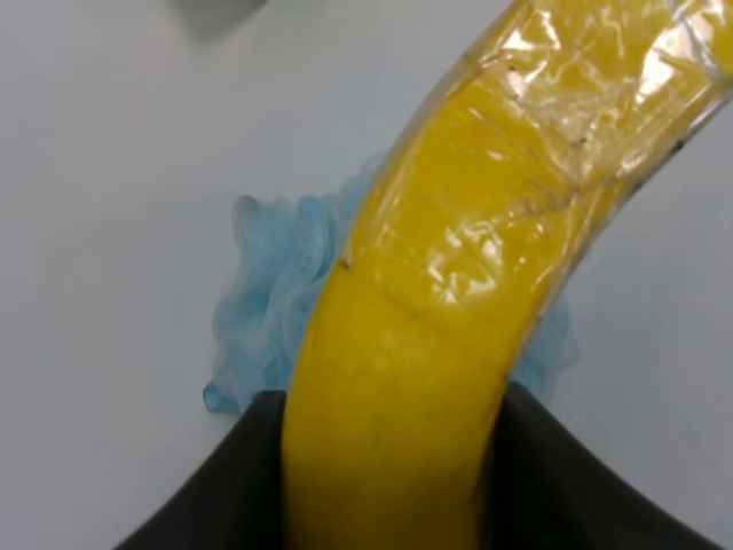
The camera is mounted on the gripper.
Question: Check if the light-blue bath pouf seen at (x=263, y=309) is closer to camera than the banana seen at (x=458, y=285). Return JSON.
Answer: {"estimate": false}

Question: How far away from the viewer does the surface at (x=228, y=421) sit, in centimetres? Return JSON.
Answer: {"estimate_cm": 36.0}

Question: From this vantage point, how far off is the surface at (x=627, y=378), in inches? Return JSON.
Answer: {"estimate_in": 12.0}

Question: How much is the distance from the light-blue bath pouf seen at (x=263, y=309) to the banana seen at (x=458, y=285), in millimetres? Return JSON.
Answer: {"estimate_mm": 151}

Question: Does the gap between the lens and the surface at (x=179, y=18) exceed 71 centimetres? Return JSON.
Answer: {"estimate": false}

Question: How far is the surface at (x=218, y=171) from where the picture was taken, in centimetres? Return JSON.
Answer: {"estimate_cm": 35.1}

